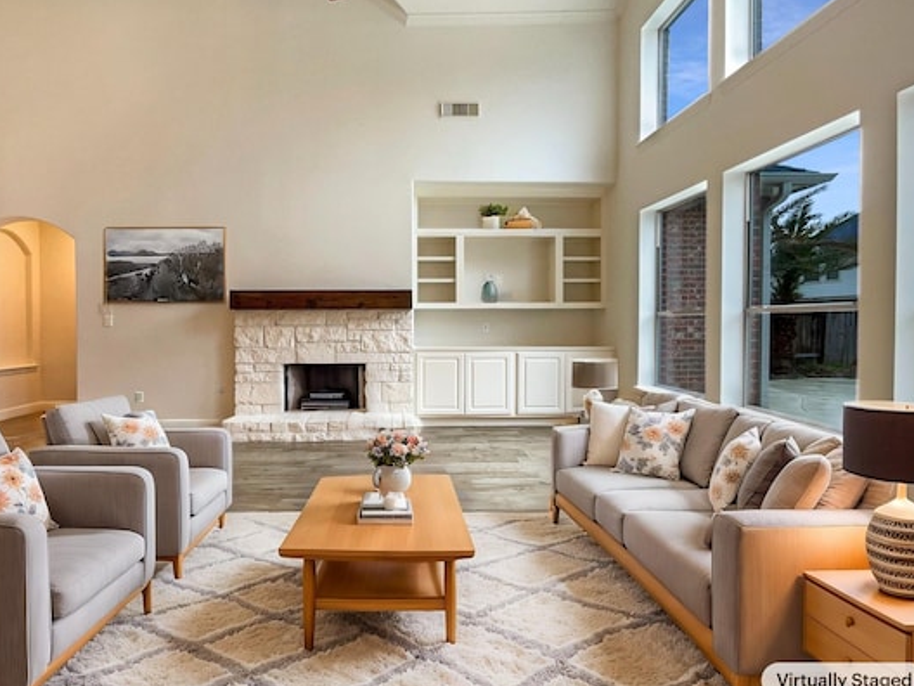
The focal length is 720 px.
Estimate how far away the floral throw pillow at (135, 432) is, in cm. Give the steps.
Edges: (105, 429), (164, 430)
Real span ≈ 31.5 cm
Span in the image = sqrt((164 - 105)^2 + (430 - 429)^2) = 59 px
Depth = focal length * real span / span in the image = 720 * 31.5 / 59 = 384.4 cm
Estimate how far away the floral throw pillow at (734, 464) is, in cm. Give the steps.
Edges: (755, 426), (712, 509)
Real span ≈ 40.8 cm
Span in the image = sqrt((755 - 712)^2 + (509 - 426)^2) = 93 px
Depth = focal length * real span / span in the image = 720 * 40.8 / 93 = 315.9 cm
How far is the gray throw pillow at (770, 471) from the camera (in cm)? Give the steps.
Edges: (792, 437), (737, 509)
Real span ≈ 34.7 cm
Span in the image = sqrt((792 - 737)^2 + (509 - 437)^2) = 91 px
Depth = focal length * real span / span in the image = 720 * 34.7 / 91 = 274.5 cm
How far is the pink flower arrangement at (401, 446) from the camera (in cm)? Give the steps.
Edges: (366, 450), (428, 449)
Real span ≈ 29.4 cm
Span in the image = sqrt((428 - 366)^2 + (450 - 449)^2) = 62 px
Depth = focal length * real span / span in the image = 720 * 29.4 / 62 = 341.4 cm
